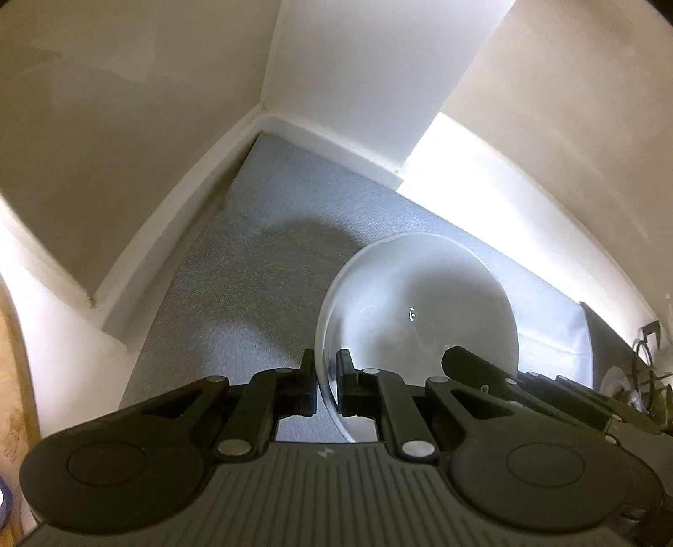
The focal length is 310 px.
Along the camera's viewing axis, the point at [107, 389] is 17.8 centimeters out.
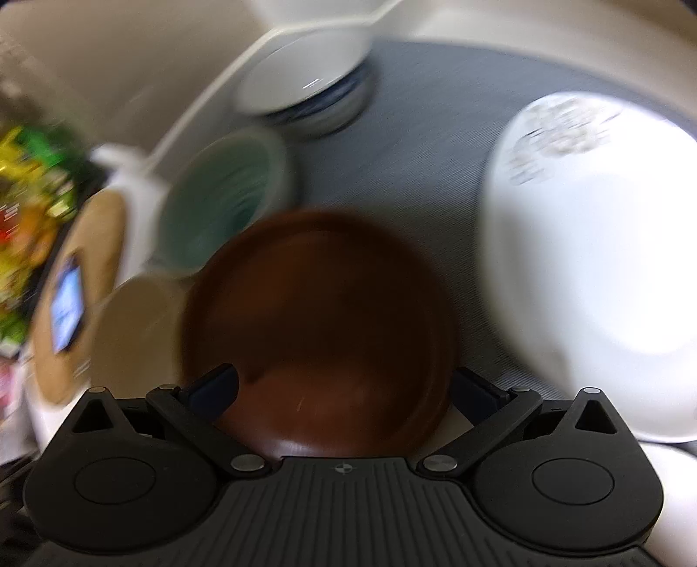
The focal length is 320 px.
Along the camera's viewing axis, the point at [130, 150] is 35.2 centimeters out.
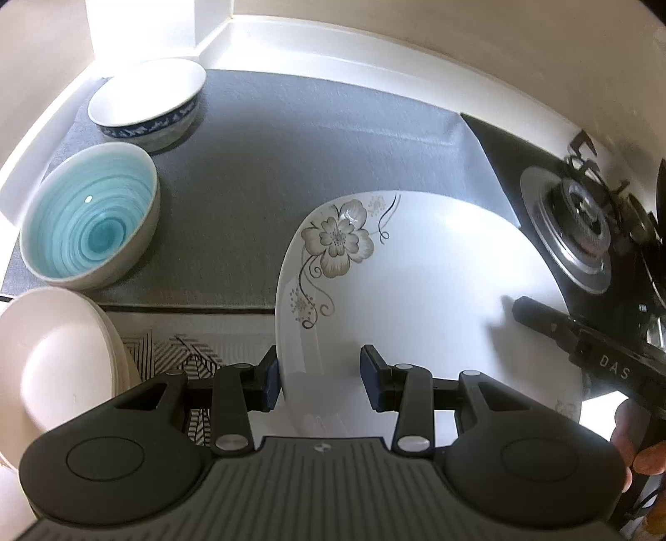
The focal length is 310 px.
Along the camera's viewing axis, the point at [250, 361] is 19.1 centimeters out.
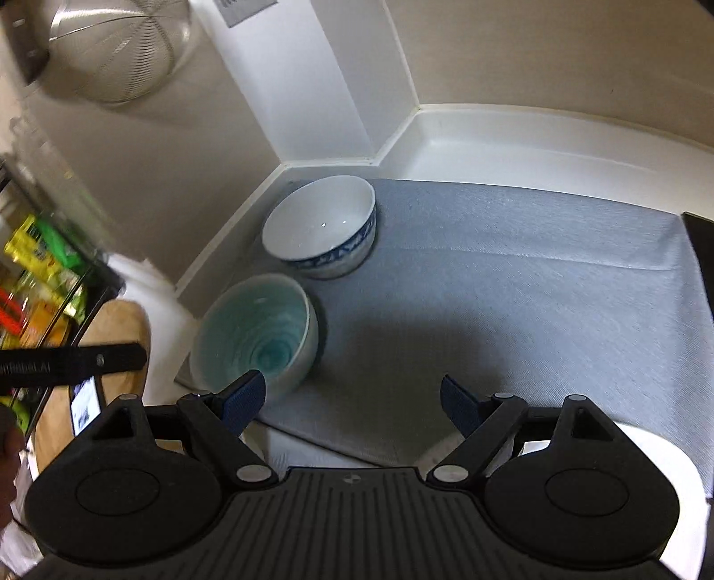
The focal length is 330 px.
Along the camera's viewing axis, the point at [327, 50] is 25.4 centimeters out.
